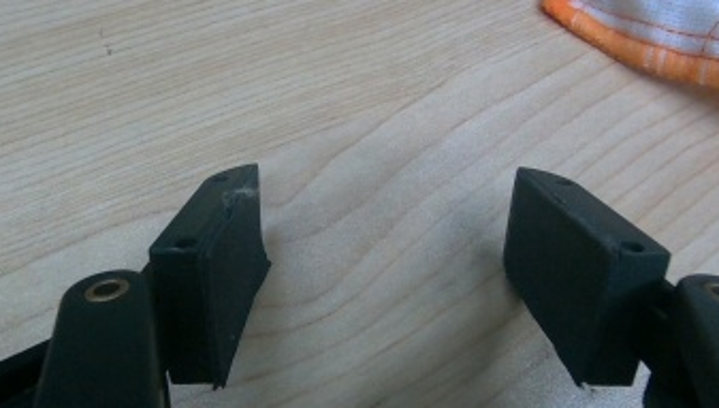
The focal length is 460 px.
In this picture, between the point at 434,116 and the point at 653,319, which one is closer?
the point at 653,319

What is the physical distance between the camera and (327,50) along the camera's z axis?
13.7 cm

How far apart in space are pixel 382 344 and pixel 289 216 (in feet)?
0.121

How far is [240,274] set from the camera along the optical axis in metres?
0.079

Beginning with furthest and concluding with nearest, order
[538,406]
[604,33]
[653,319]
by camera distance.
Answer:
[604,33] > [538,406] > [653,319]

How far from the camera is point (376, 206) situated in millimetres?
114

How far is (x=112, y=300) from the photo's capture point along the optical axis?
0.060m

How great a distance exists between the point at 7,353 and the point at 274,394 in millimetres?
58

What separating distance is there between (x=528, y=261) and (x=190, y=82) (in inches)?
3.99

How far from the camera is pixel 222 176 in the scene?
0.288 ft

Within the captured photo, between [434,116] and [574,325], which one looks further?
[434,116]

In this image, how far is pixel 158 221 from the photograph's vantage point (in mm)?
111

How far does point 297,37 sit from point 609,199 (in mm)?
98

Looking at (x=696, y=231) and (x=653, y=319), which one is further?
(x=696, y=231)

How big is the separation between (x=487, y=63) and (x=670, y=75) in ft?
0.165

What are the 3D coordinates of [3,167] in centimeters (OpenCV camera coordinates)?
(-9.2, -0.9, 11.6)

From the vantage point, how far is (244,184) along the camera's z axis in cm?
8.4

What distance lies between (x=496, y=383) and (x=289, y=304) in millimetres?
46

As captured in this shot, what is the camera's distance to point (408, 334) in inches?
3.97

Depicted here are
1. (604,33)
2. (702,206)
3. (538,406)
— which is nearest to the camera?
(538,406)

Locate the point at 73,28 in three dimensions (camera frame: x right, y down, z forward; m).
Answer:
(-0.089, -0.054, 0.138)

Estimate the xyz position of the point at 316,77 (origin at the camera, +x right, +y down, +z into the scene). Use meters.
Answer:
(-0.012, -0.036, 0.132)

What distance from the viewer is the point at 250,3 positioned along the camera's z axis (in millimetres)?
146
